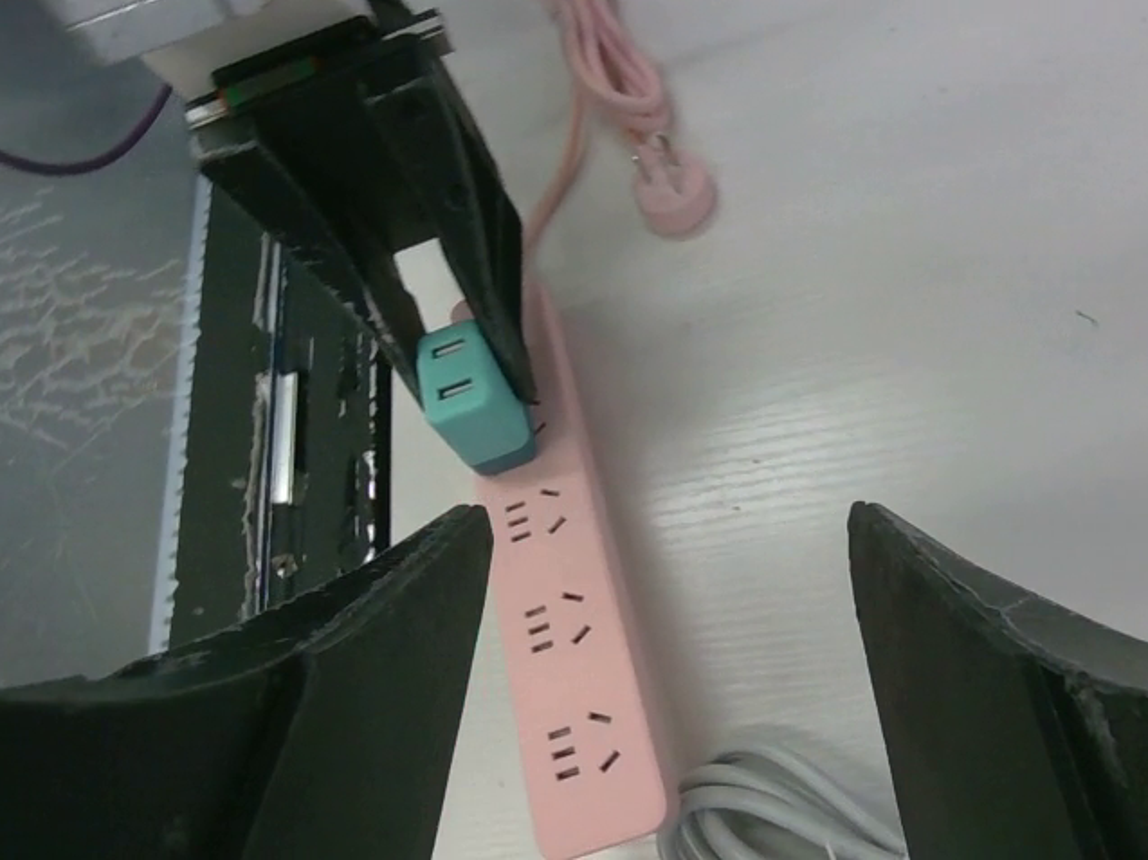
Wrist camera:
Question: Is the teal plug narrow enough to fit between gripper fingers that open to 0.01 m?
A) Yes
B) No
Answer: B

Question: camera frame: the location of the teal plug at pixel (x=478, y=417) relative to the pink power strip at pixel (x=595, y=756), as left/right, up/down, forward/back distances?
A) right: 0.042 m / down: 0.108 m / forward: 0.020 m
B) left: 0.042 m / down: 0.108 m / forward: 0.020 m
C) left: 0.042 m / up: 0.108 m / forward: 0.020 m
D) right: 0.042 m / up: 0.108 m / forward: 0.020 m
Answer: C

